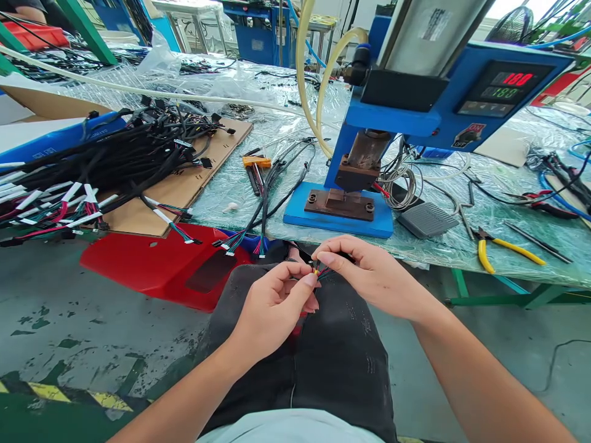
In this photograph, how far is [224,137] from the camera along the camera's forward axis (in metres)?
0.55

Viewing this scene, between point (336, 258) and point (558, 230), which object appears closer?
point (336, 258)

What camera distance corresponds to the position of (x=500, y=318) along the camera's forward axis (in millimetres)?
963

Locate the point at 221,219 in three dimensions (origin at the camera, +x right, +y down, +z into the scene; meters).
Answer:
(-0.134, -0.005, 0.365)

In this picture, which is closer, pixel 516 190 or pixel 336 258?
pixel 336 258

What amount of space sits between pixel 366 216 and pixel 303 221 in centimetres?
11.7

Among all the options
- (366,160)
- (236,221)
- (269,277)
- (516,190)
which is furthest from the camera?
(516,190)

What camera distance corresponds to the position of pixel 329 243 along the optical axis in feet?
0.74

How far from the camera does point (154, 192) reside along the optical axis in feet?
1.27

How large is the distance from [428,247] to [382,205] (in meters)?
0.13

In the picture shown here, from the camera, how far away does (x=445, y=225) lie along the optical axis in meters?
0.34

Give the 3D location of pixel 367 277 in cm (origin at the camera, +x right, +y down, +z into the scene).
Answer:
(7.1, 7.2, 18.4)

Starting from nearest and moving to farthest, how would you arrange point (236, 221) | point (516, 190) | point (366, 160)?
point (366, 160), point (236, 221), point (516, 190)

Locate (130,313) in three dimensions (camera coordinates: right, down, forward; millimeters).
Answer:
(-780, 582, 981)

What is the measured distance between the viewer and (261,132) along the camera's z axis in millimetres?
592

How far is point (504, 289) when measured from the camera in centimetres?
107.1

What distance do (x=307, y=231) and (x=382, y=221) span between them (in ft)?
0.47

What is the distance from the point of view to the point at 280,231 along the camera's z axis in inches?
13.79

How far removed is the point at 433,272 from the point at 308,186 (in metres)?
1.20

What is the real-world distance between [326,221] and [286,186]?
0.15m

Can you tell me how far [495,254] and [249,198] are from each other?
497 mm

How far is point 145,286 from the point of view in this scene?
1.889 feet

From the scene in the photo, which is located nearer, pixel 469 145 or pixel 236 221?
pixel 469 145
